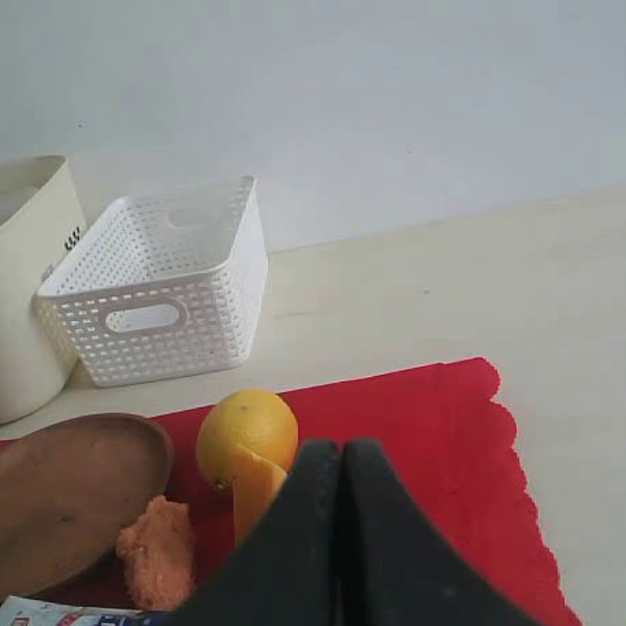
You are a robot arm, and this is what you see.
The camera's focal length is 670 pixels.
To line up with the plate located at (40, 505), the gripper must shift left.
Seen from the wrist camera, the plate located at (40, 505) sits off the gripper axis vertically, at 186 millimetres down.
